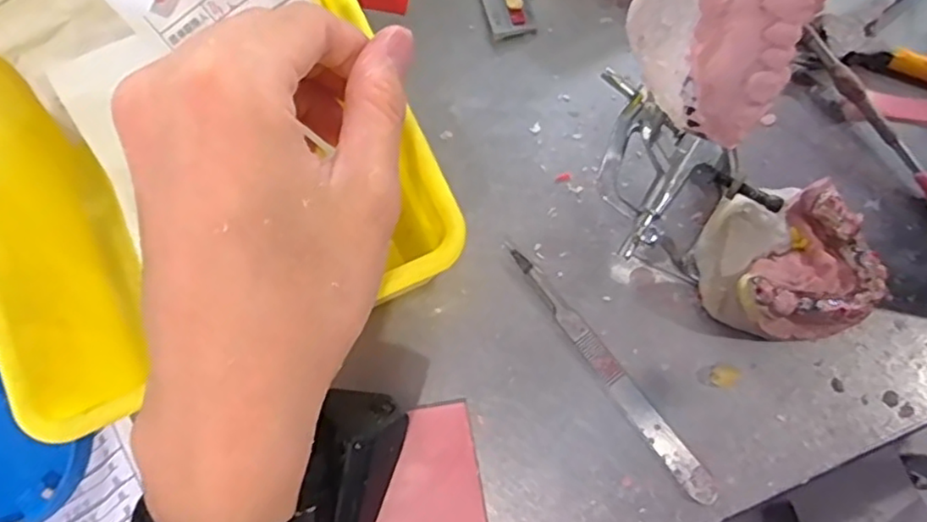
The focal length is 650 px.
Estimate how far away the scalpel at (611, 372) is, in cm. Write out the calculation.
Endpoints: (506, 247), (713, 503)
Real size ≈ 13.9 cm
Size in pixels = √((713 − 506)² + (503 − 247)²) = 329 px
Distance from the camera = focal length × real size / size in pixels = 650 × 13.9 / 329 = 27.5 cm
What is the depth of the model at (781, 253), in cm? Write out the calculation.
Endpoints: (697, 269), (886, 269)
Real size ≈ 7.9 cm
Size in pixels = 886 − 697 = 189 px
Distance from the camera = focal length × real size / size in pixels = 650 × 7.9 / 189 = 27.2 cm
